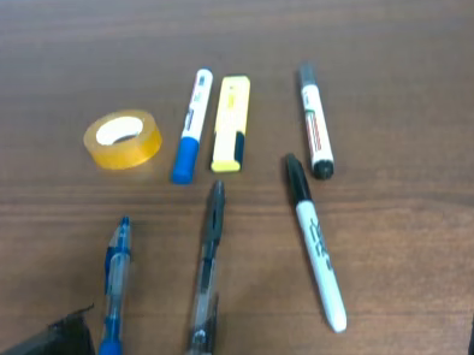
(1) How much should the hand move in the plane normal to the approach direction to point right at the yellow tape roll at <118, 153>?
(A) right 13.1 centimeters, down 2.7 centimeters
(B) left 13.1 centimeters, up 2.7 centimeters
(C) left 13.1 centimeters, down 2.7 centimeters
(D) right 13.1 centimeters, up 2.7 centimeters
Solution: C
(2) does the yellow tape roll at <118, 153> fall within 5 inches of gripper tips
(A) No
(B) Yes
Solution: A
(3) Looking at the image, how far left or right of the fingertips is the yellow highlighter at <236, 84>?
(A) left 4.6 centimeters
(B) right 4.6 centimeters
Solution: A
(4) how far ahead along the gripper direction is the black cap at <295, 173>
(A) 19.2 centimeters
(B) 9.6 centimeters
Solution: A
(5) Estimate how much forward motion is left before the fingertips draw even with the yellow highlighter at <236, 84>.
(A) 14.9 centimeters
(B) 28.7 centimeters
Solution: B
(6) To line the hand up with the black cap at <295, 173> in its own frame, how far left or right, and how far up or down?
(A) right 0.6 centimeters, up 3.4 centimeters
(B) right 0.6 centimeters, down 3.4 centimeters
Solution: B
